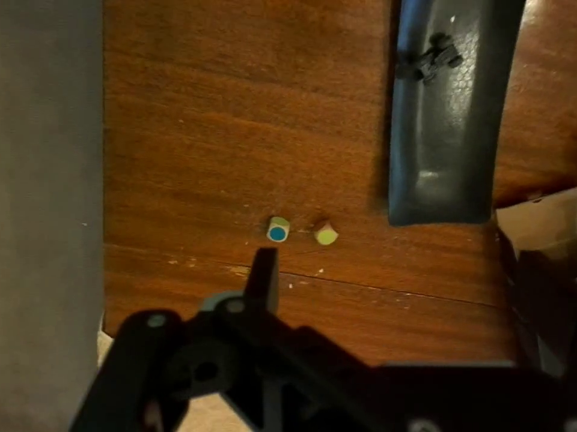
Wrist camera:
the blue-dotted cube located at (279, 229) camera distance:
44.8 centimetres
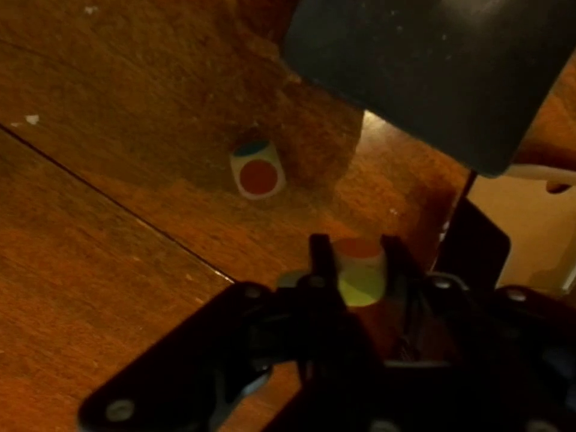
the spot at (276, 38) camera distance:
17.2 centimetres
